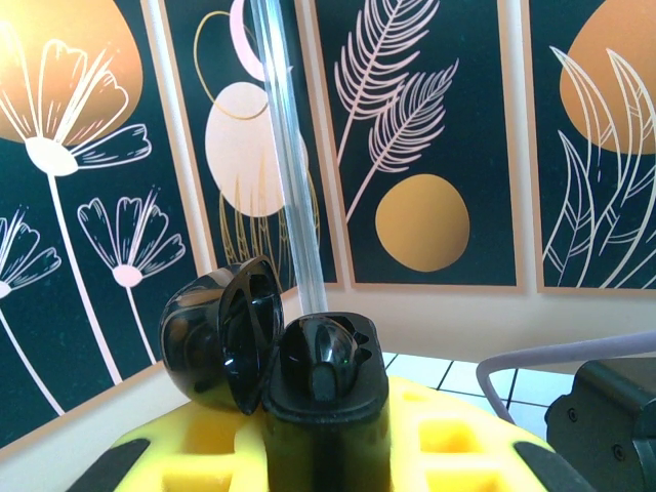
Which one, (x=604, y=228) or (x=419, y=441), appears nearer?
(x=419, y=441)

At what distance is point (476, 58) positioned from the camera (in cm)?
63.1

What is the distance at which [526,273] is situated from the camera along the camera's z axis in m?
0.668

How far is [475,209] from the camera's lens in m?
0.688

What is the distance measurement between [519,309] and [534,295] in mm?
35

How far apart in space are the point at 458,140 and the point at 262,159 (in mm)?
363

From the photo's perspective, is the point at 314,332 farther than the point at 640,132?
No

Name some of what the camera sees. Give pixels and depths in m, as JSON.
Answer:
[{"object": "black charging case", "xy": [326, 411], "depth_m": 0.059}, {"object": "round lid", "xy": [220, 339], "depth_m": 0.065}]

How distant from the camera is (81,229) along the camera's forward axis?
0.499m

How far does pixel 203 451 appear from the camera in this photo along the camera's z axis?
6.6cm

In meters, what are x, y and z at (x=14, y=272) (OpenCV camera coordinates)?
(-0.340, 0.026, 0.438)

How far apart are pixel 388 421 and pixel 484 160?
0.670 m

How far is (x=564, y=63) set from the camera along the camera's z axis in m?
0.575

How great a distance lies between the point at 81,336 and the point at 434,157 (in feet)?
1.948

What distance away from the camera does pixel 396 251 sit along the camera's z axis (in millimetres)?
782

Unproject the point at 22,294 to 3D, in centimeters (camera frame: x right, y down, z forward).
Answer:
(-33.6, 5.1, 44.3)

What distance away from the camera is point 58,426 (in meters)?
0.470

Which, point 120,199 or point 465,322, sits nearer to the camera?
point 120,199
